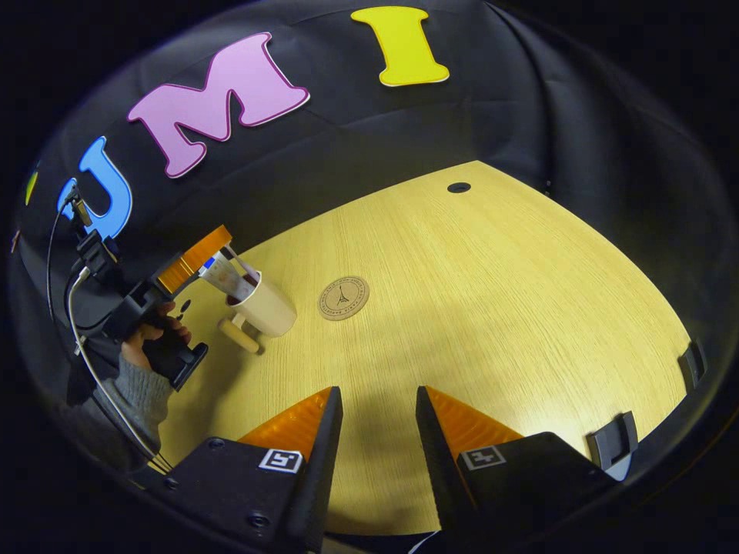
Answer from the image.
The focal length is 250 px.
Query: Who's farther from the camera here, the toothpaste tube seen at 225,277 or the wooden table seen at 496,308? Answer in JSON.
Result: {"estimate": "toothpaste tube"}
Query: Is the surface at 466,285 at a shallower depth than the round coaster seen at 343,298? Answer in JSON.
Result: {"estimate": true}
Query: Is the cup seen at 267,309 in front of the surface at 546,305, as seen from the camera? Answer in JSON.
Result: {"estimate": false}
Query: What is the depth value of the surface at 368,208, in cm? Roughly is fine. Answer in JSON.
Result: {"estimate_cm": 58}
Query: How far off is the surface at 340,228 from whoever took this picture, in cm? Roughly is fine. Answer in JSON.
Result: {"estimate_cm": 56}
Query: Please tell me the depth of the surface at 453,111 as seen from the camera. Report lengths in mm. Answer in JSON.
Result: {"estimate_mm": 447}
